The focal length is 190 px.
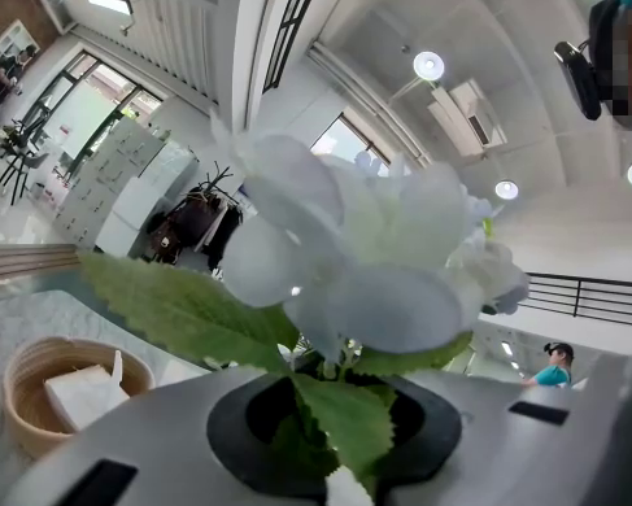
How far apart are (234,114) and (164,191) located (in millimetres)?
1353

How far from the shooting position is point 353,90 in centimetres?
323.8

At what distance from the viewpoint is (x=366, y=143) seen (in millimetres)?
4053

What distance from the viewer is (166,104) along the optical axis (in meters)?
2.31

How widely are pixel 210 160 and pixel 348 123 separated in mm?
2999

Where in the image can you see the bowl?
(35, 376)

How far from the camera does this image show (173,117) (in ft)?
7.82

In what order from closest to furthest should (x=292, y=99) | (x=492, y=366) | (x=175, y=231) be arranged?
(x=175, y=231) < (x=292, y=99) < (x=492, y=366)

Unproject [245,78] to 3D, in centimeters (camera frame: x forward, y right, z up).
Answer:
(174.0, -81.8, 197.8)

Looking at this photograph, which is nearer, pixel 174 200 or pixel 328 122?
pixel 174 200

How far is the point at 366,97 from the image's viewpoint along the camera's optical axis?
329.2 cm

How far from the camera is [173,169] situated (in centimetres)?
212.1

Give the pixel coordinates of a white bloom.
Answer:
[353,247]

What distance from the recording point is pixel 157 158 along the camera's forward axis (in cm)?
203.4

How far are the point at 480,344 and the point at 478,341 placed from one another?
236mm

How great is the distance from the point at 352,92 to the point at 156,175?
3772 mm

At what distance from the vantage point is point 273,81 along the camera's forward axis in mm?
2751

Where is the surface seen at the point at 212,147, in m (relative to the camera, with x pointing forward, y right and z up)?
(2.656, -1.619, 1.632)
